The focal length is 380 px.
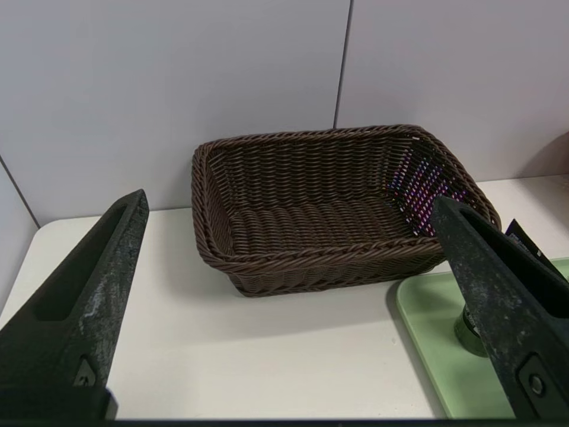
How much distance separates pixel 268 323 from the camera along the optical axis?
1.308 feet

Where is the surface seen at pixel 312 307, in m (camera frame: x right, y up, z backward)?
(0.029, -0.102, -0.416)

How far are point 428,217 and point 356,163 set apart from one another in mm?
111

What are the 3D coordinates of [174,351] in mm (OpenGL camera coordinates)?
(-110, -137, -372)

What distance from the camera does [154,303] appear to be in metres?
0.412

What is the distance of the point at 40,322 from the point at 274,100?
40.7 centimetres

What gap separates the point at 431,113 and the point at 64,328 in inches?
19.85

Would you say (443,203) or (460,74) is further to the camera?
(460,74)

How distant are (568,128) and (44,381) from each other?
67.1cm

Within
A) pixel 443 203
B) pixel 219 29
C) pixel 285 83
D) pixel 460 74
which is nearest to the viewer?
pixel 443 203

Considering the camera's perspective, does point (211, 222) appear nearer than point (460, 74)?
Yes

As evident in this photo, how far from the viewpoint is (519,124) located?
531mm

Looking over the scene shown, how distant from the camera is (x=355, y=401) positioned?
34.3 cm

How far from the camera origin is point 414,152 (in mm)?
496

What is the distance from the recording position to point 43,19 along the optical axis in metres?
0.343

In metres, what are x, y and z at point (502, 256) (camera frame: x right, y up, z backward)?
(0.052, -0.010, -0.095)

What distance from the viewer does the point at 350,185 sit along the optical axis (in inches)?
20.58

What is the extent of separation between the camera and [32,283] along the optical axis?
1.399ft

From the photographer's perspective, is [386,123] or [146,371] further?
[386,123]

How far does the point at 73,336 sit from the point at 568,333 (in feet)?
0.297

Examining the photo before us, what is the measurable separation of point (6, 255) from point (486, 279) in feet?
1.631

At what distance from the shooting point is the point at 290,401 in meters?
0.341

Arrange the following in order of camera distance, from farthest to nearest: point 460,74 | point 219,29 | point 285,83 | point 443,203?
point 460,74 → point 285,83 → point 219,29 → point 443,203
